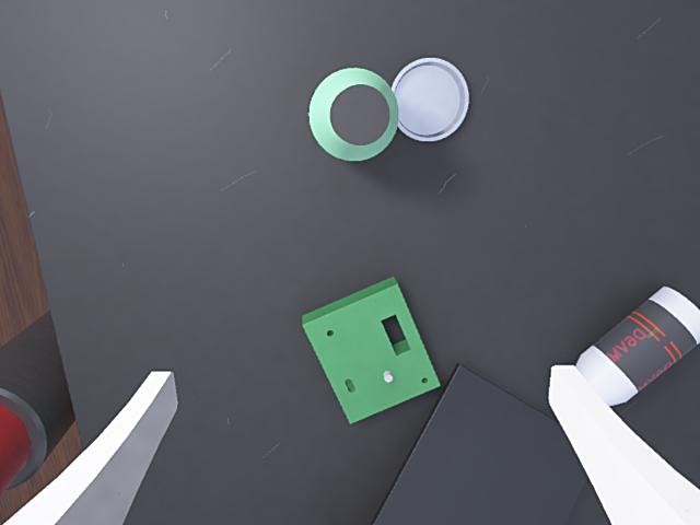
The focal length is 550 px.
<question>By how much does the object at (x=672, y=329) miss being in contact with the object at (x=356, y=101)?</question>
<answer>23.3 centimetres</answer>
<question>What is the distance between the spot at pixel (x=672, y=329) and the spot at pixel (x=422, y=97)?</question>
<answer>24.7 centimetres</answer>
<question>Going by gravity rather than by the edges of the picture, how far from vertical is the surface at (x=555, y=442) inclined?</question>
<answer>74 degrees</answer>
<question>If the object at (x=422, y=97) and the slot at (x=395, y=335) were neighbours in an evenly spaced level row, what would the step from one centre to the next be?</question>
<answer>16.9 centimetres</answer>
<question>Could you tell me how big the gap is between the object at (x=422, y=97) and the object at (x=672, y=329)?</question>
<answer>19.9 centimetres</answer>
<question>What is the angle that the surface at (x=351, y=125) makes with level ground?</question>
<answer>0 degrees</answer>
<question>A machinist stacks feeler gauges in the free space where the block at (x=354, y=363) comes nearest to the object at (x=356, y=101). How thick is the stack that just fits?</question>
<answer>9.8 centimetres</answer>
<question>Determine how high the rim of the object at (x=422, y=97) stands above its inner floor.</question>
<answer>0.7 centimetres</answer>
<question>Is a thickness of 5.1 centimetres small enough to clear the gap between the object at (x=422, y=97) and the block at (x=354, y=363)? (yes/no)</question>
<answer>Yes</answer>
